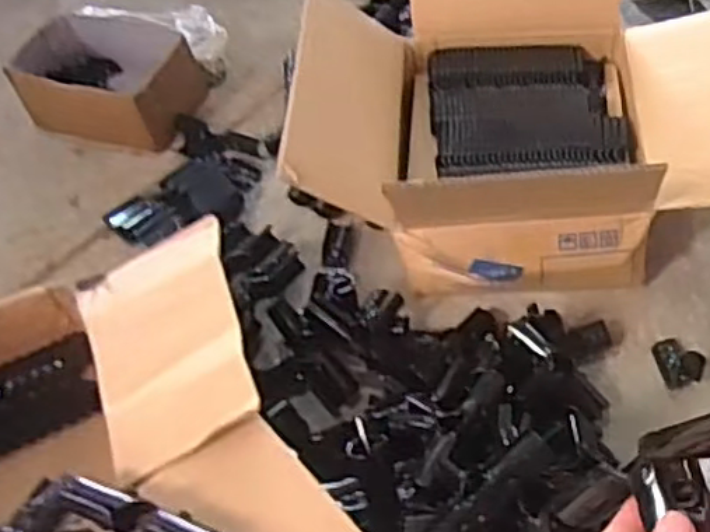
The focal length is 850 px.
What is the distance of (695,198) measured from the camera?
830mm

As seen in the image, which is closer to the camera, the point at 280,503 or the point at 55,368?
the point at 280,503

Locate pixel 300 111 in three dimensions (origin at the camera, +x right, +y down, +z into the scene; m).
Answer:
(-0.048, -0.159, 0.899)

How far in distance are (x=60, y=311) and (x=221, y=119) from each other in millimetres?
367

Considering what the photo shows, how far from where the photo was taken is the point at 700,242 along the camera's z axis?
3.173 ft

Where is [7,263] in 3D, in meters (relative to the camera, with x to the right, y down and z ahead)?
(-0.399, -0.004, 1.150)

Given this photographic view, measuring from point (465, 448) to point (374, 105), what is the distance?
0.402 meters

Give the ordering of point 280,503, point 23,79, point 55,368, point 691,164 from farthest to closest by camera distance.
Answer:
point 23,79 → point 55,368 → point 691,164 → point 280,503

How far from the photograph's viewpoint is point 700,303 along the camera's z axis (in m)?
0.916

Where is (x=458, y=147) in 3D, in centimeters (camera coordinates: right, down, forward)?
(12.5, -13.8, 98.2)

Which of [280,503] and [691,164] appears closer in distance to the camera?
[280,503]

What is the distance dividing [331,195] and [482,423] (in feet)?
0.909

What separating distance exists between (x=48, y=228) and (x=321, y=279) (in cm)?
37.1

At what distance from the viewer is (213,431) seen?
755mm

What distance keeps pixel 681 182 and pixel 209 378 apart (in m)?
0.496

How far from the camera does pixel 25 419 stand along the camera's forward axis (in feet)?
3.159

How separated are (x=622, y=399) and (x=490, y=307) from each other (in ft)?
0.602

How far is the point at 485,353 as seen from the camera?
2.807ft

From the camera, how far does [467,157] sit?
971 millimetres

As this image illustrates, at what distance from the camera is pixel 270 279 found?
1.013 metres

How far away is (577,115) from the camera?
98.8cm

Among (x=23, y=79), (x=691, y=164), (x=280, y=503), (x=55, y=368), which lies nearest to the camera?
(x=280, y=503)
